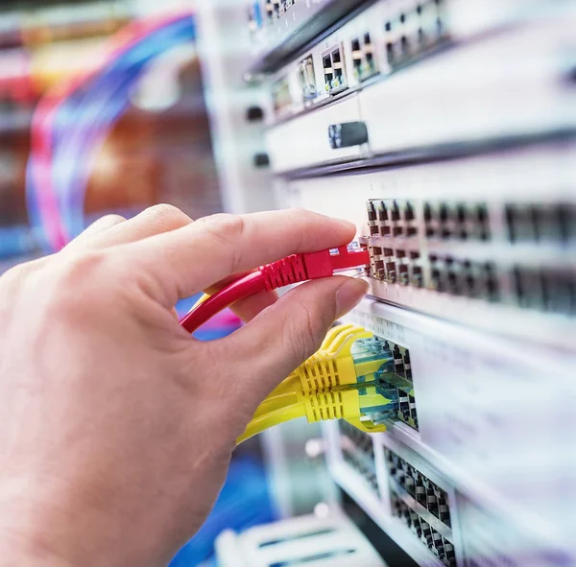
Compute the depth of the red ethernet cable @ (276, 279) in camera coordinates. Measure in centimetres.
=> 35.1
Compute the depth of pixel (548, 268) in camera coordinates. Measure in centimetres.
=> 26.4
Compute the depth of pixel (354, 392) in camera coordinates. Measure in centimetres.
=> 36.3
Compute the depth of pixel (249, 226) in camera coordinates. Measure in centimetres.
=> 32.9
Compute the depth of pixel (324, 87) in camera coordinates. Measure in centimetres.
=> 36.7
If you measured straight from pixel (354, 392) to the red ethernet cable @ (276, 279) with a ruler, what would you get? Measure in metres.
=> 0.050
